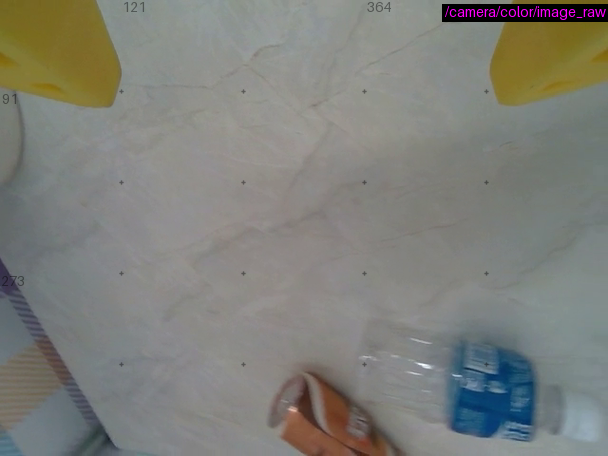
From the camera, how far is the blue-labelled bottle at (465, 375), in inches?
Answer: 9.8
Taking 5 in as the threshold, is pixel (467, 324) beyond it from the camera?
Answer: Yep
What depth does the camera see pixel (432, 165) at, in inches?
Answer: 9.8
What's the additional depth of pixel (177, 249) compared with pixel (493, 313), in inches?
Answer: 3.4
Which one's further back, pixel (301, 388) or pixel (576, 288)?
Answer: pixel (301, 388)
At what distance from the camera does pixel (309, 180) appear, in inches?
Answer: 11.2
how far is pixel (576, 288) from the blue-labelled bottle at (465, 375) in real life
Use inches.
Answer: 3.8
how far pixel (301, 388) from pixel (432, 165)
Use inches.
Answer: 8.6
